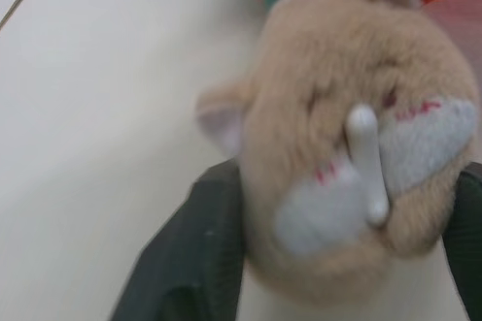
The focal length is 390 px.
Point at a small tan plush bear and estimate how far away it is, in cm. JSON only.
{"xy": [349, 134], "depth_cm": 7.8}
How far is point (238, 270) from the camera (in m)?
0.08
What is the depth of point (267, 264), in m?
0.08
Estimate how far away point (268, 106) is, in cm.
8.0
